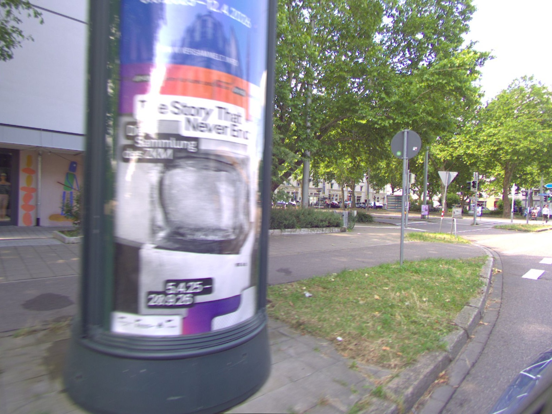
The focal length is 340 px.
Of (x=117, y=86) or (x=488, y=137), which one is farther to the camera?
(x=488, y=137)

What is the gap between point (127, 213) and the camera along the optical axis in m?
2.20

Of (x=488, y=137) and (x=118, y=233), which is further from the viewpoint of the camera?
(x=488, y=137)

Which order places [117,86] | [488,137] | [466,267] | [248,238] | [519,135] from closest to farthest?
[117,86] < [466,267] < [248,238] < [519,135] < [488,137]

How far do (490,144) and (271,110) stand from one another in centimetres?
5100

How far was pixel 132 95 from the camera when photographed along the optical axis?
218 cm

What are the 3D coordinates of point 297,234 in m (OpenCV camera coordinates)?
(0.76, 0.95, 12.49)

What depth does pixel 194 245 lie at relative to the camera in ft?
27.4

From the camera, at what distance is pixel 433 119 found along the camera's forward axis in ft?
77.8

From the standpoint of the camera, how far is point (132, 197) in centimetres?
221

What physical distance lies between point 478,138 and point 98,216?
53270 millimetres

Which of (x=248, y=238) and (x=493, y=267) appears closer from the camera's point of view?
(x=493, y=267)

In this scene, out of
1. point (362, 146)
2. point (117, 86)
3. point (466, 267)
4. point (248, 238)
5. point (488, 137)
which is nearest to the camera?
point (117, 86)

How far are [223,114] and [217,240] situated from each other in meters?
7.51

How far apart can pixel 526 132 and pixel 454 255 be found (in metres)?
41.3

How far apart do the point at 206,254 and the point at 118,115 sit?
539 cm

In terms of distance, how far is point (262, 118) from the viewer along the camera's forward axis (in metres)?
2.65

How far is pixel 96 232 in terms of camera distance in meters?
2.20

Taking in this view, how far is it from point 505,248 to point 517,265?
13.6ft

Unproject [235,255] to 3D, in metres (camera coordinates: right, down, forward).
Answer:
(-0.91, 1.03, 7.54)

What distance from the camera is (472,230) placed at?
20420 millimetres

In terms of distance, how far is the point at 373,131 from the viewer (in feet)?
98.1

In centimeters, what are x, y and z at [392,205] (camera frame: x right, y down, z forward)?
(1838, -26, 5556)
